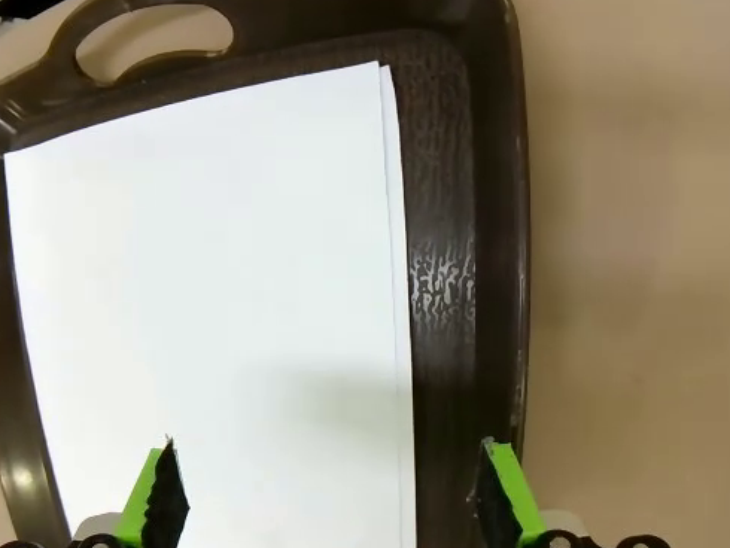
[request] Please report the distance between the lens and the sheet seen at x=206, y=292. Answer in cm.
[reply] 20.3 centimeters
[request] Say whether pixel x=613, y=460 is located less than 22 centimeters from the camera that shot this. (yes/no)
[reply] yes
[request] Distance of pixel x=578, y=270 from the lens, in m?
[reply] 0.159 meters
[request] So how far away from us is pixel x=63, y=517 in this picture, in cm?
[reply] 26.7 centimeters
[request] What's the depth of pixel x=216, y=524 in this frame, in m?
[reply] 0.218 meters
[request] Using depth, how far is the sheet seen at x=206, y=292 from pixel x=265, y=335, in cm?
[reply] 3.1 centimeters
